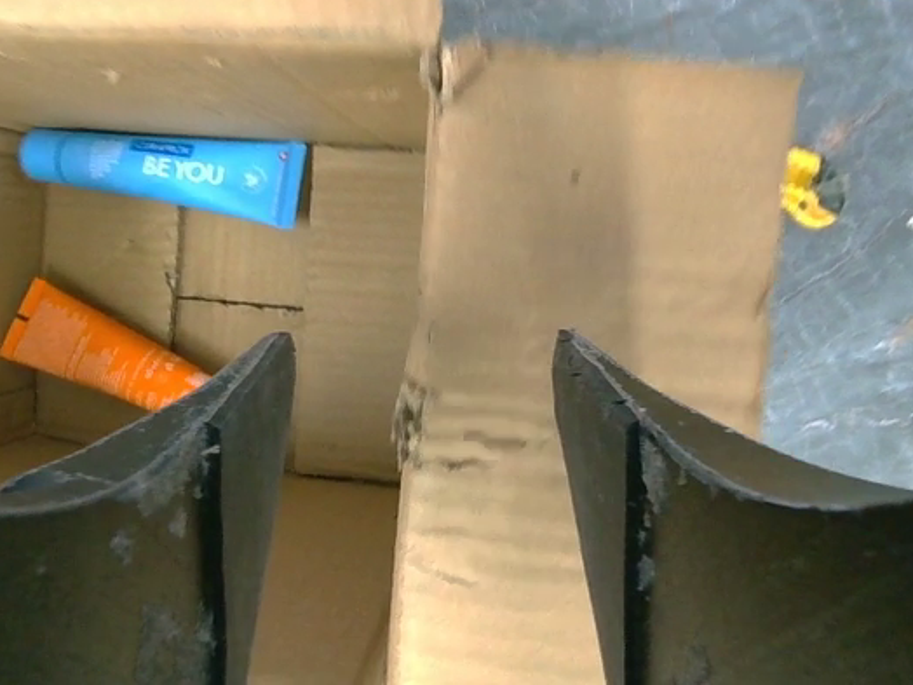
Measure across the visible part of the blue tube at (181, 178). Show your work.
Actual size ≈ 14.6 cm
Edges: (26, 171), (300, 185)
Apparent size = √((300 - 26)² + (185 - 171)²) = 274 px
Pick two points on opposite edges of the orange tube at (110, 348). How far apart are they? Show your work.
Actual size ≈ 3.5 cm
Edges: (92, 386), (123, 324)
Apparent size = √((123 - 92)² + (386 - 324)²) = 69 px
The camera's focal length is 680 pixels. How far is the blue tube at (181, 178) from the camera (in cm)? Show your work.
Distance from the camera = focal length × actual size / apparent size = 680 × 14.6 / 274 = 36.2 cm
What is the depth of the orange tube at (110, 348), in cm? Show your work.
Distance from the camera = focal length × actual size / apparent size = 680 × 3.5 / 69 = 34.5 cm
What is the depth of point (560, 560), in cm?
16.7
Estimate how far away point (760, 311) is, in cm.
16.2
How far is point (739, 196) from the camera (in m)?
0.161
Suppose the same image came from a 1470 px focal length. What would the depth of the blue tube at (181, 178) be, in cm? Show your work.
Distance from the camera = focal length × actual size / apparent size = 1470 × 14.6 / 274 = 78.3 cm
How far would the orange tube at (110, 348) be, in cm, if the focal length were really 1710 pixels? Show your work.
Distance from the camera = focal length × actual size / apparent size = 1710 × 3.5 / 69 = 86.7 cm
